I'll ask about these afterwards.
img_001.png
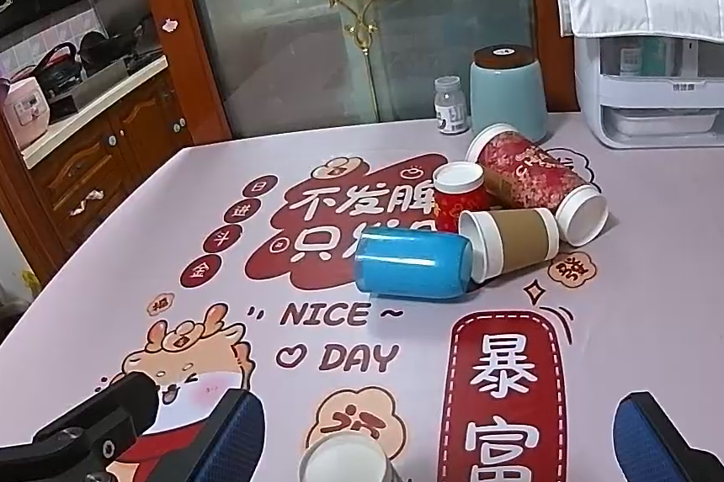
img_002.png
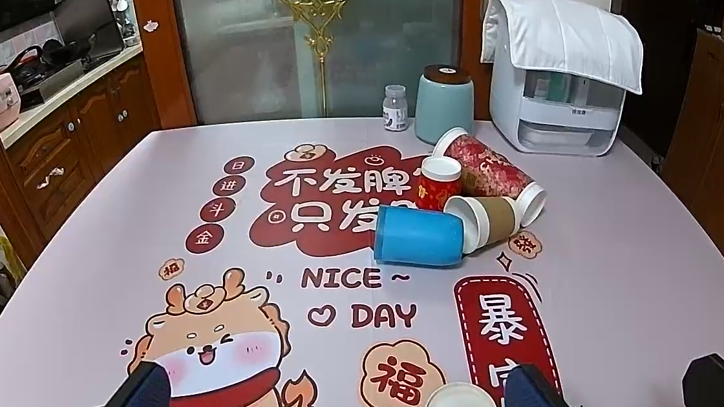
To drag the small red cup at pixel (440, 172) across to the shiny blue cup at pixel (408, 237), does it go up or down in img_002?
down
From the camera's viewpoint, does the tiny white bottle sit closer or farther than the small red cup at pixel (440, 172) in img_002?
farther
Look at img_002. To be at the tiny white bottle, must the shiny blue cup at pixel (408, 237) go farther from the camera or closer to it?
farther
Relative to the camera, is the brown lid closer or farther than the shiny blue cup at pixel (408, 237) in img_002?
farther
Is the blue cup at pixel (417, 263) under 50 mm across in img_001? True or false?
false
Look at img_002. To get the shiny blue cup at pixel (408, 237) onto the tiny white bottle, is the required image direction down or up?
up
